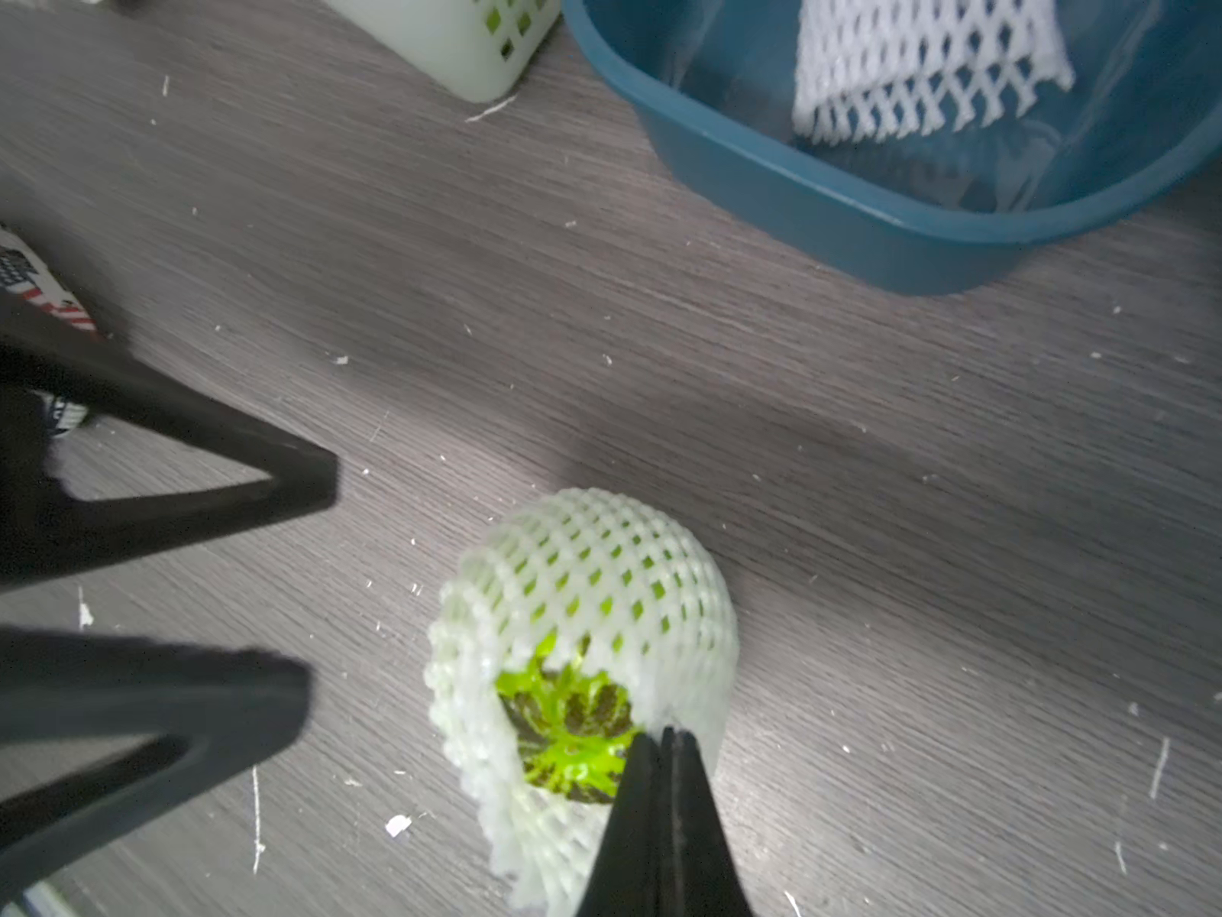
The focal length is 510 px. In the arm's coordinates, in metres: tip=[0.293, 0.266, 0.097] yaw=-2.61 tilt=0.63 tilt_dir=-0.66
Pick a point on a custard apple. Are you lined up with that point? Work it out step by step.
Custard apple: at (573, 730)
Going straight down, the gripper lands at: (695, 718)
Offset right in the image ≈ -0.022 m
Offset up in the image ≈ -0.001 m
Image right, in the arm's axes = (cos(yaw), sin(yaw)) = (cos(-2.61), sin(-2.61)) = (-0.862, -0.507)
Image up, in the arm's axes = (-sin(yaw), cos(yaw)) = (0.507, -0.862)
Move = offset right × image right + offset up × image up = -0.022 × (-0.862, -0.507) + (-0.001) × (0.507, -0.862) = (0.018, 0.012) m
New position = tip + move = (0.293, 0.266) + (0.018, 0.012) = (0.311, 0.278) m
Length of the move = √(0.018² + 0.012²) = 0.022 m
Lined up (within 0.02 m)? 0.022 ≥ 0.02, so no
